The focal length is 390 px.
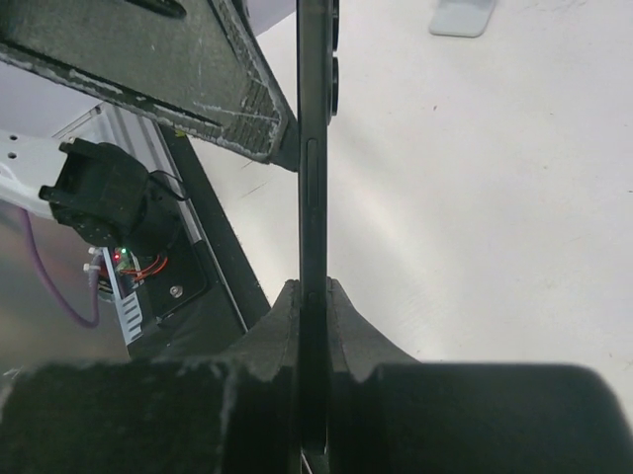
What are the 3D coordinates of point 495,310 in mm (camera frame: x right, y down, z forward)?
(155, 60, 335)

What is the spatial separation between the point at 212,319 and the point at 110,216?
0.143m

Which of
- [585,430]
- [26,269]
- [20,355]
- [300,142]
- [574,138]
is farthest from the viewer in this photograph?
[26,269]

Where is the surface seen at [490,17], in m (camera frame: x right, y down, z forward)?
(0.211, -0.276, 0.468)

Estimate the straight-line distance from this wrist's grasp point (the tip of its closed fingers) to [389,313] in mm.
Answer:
228

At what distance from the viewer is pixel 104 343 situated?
43.6 centimetres

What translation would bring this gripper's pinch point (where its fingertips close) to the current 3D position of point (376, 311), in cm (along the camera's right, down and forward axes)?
(5.7, 4.8, 21.6)

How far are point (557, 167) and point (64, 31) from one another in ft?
1.338

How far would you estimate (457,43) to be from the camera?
0.465 metres

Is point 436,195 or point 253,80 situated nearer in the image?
point 253,80

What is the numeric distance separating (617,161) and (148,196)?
18.40 inches

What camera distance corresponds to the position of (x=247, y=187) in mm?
470

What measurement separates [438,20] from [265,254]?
0.368m

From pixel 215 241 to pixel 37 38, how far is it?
38.4 centimetres

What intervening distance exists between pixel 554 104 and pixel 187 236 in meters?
0.426

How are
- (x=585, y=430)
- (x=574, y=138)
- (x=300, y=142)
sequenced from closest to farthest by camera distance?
(x=585, y=430) < (x=300, y=142) < (x=574, y=138)

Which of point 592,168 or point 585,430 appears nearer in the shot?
point 585,430

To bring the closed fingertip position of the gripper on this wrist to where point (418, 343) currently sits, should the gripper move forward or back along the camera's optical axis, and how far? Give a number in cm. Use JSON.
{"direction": "forward", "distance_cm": 19.4}

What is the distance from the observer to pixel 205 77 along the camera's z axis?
8.4 cm

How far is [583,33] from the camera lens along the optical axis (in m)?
0.421

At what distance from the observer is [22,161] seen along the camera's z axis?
320mm

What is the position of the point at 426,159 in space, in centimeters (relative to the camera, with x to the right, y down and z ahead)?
(11.7, -8.9, 41.4)

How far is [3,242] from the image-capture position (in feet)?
1.822

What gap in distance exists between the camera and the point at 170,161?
0.529 m

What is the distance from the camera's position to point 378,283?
37.5cm

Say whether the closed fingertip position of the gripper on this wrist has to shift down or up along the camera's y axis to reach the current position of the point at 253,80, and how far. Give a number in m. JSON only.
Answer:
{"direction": "up", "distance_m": 0.053}

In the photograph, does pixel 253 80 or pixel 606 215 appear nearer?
pixel 253 80
